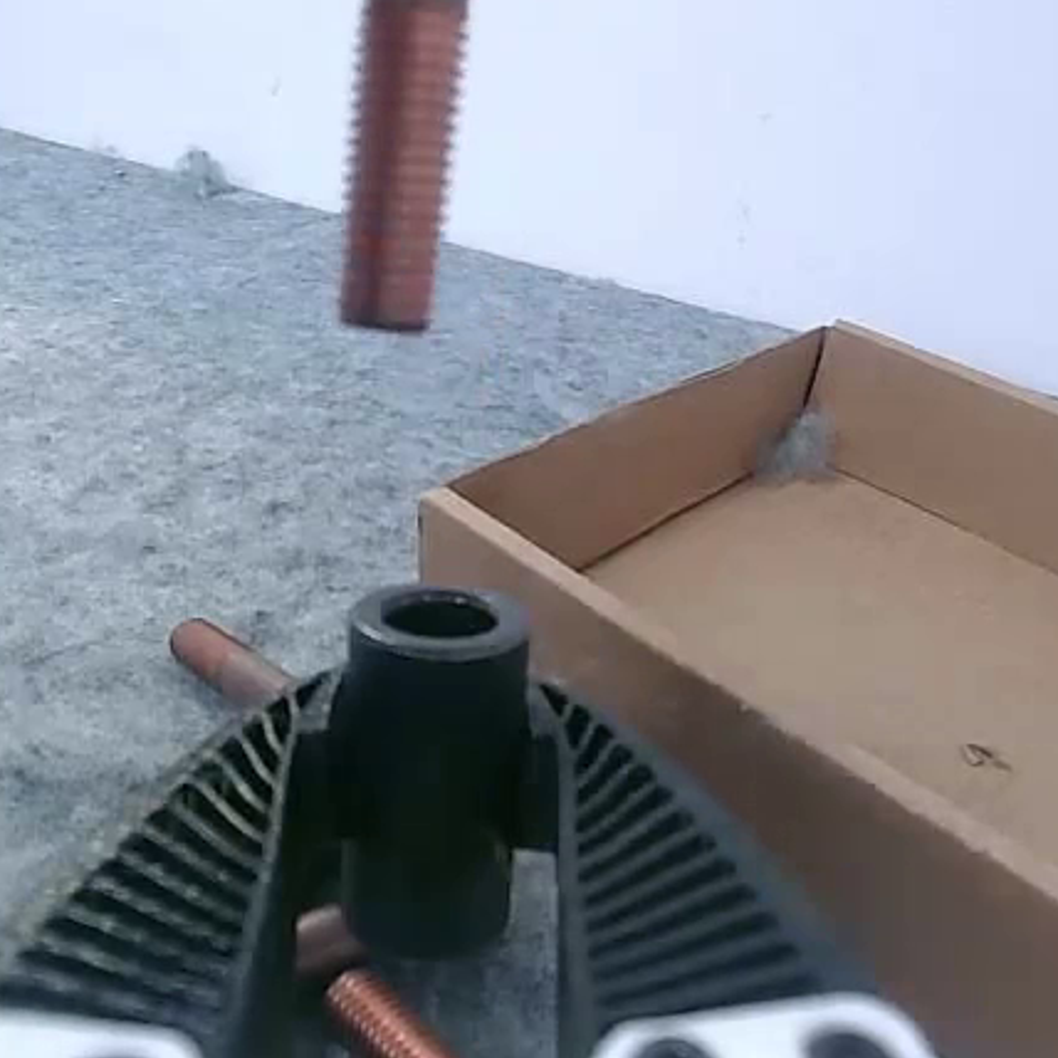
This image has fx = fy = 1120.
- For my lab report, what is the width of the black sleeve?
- 22mm.
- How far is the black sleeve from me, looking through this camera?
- 118mm.
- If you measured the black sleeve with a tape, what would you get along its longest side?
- 41mm.
